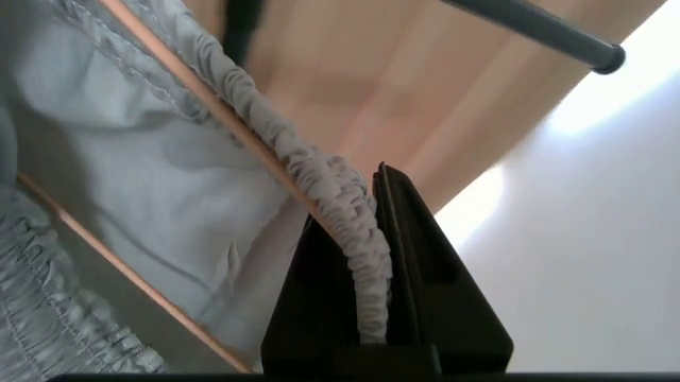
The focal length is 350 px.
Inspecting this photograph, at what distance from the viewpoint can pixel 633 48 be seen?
23.96 inches
